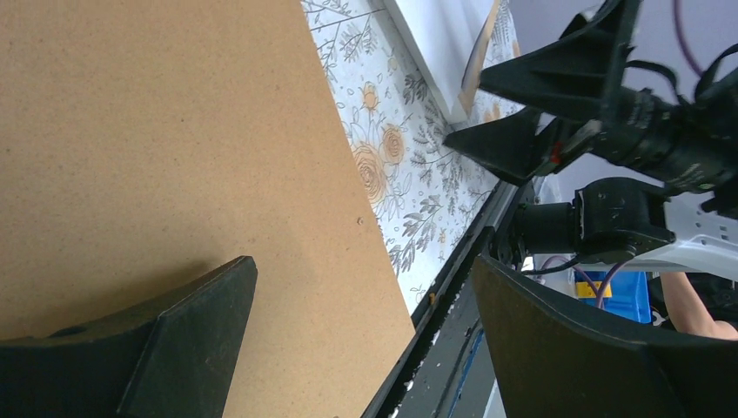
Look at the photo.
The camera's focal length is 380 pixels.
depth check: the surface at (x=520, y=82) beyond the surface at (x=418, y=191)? No.
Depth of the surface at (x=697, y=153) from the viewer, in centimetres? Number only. 27.7
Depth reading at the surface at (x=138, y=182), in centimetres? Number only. 13.3
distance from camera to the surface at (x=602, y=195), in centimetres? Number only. 39.9
